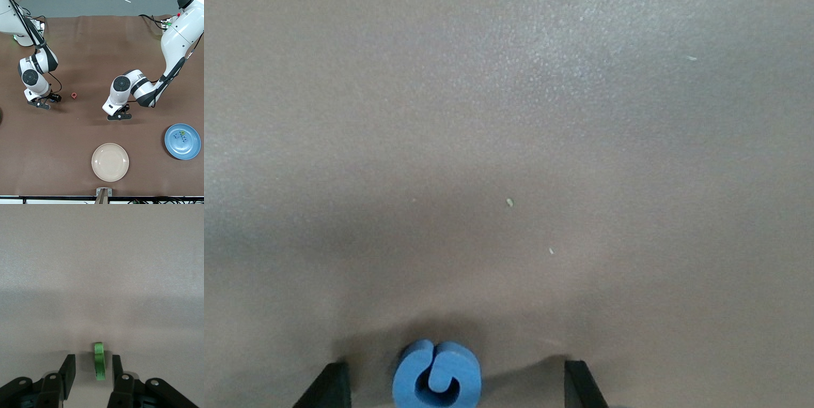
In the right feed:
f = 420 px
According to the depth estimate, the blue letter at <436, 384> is 14.1 centimeters from the camera.
